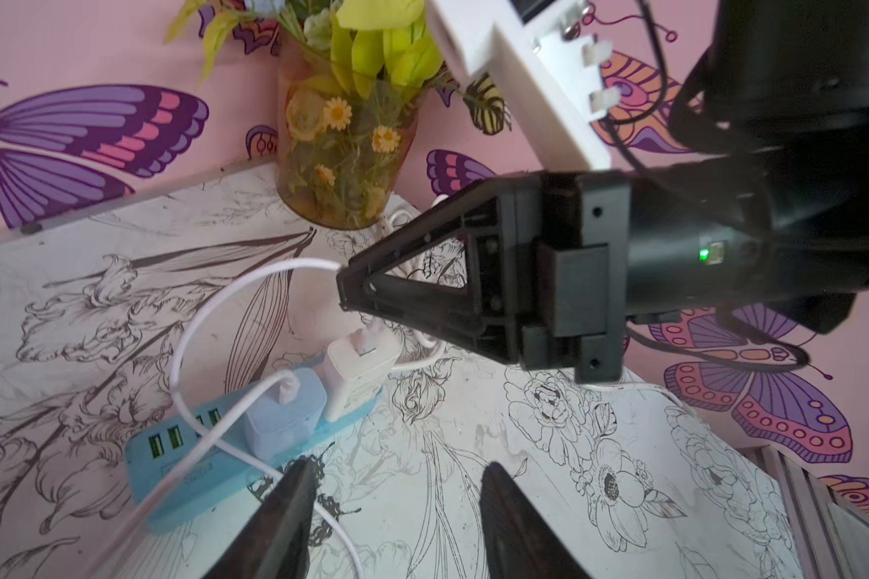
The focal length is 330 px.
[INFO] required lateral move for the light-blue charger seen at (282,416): Left
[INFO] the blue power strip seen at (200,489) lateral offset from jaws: 11.1 centimeters to the left
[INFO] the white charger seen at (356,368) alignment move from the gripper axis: 2.6 centimeters to the left; 3.9 centimeters down
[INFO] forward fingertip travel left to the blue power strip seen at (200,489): 5.7 centimeters
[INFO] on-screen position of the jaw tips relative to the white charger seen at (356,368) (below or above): Below
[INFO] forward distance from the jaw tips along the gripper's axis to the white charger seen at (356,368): 9.4 centimeters
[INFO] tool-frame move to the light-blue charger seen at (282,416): 6.5 centimeters to the left; 5.3 centimeters down; 7.3 centimeters forward
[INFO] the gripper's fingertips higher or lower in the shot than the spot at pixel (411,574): Higher
